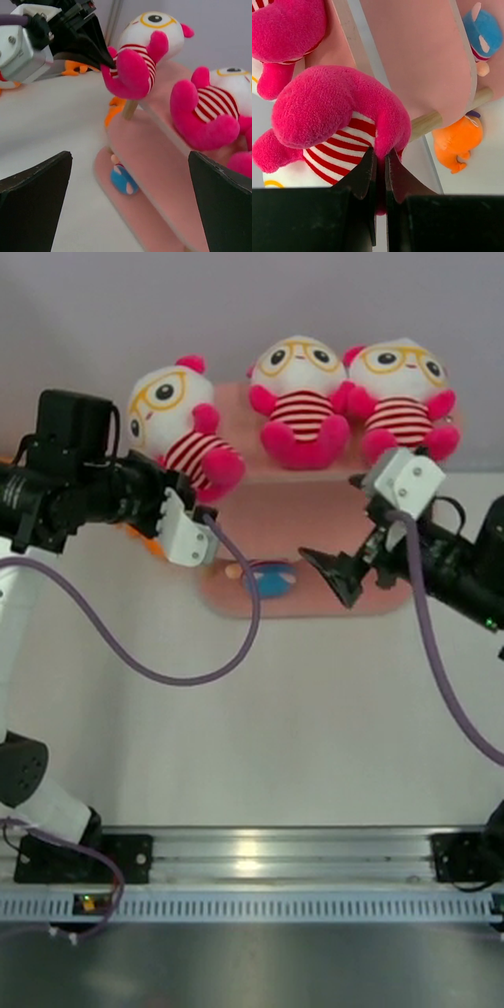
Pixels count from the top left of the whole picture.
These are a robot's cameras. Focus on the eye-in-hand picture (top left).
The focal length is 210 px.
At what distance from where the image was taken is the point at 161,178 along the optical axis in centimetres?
45.1

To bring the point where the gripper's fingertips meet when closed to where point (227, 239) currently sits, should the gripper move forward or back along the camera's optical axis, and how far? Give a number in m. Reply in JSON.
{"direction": "back", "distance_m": 0.062}

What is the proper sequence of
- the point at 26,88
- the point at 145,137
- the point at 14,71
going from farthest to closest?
the point at 26,88, the point at 145,137, the point at 14,71

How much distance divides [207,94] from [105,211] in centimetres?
42.3

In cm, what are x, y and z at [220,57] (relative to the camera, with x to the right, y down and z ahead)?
(27.5, -19.8, 58.2)

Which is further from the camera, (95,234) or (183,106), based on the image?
(95,234)

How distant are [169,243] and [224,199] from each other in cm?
52.8

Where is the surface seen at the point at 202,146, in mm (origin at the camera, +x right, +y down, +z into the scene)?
(107, 28, 282)

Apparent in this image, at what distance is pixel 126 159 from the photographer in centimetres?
45.7

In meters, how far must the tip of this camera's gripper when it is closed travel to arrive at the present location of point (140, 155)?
0.330

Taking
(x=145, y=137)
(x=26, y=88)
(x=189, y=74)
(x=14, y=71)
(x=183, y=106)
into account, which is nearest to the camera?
(x=14, y=71)

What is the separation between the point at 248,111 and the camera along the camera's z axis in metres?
0.297

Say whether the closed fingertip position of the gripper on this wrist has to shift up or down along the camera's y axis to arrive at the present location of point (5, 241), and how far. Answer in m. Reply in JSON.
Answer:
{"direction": "down", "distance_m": 0.020}

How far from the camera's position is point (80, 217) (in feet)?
1.750

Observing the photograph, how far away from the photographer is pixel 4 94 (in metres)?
0.703

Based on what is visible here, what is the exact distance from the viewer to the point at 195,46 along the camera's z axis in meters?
0.633

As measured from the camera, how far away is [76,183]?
23.06 inches

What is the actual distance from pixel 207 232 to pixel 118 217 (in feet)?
1.627

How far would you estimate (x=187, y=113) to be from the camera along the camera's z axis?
0.285m

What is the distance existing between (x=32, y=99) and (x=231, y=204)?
749mm

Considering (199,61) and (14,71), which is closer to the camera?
(14,71)

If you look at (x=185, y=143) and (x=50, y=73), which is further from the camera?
(x=50, y=73)

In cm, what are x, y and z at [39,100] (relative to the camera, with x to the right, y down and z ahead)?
(-30.2, -8.9, 73.3)

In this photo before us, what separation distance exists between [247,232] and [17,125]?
2.263 ft

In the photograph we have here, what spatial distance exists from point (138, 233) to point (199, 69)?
432 millimetres

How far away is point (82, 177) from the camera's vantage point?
0.604m

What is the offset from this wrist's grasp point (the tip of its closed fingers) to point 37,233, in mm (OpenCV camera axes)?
(-44, 29, -51)
